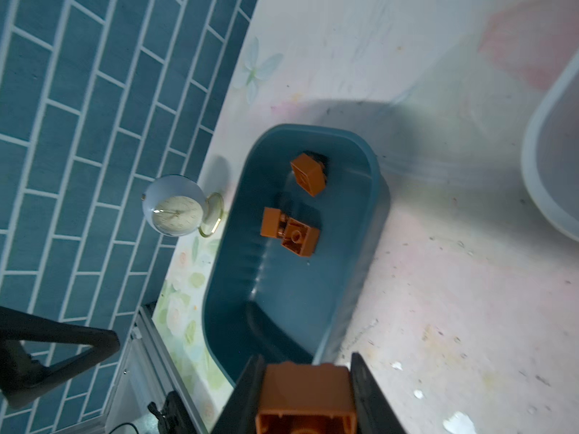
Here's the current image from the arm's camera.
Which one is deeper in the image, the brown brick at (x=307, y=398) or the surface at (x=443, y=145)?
the surface at (x=443, y=145)
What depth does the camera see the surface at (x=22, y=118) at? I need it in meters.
around 0.351 m
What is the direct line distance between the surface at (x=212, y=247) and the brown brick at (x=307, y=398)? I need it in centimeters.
around 36.6 cm
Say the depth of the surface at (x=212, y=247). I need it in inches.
around 16.3 in
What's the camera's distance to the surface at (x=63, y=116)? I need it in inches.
around 14.8 in
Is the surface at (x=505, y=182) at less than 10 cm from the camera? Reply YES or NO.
NO
